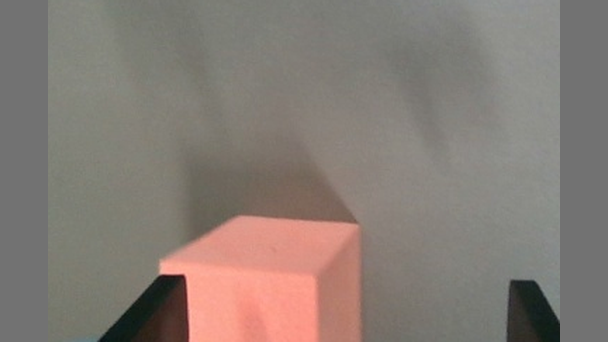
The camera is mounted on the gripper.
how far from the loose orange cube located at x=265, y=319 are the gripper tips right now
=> I estimate 3.8 centimeters.
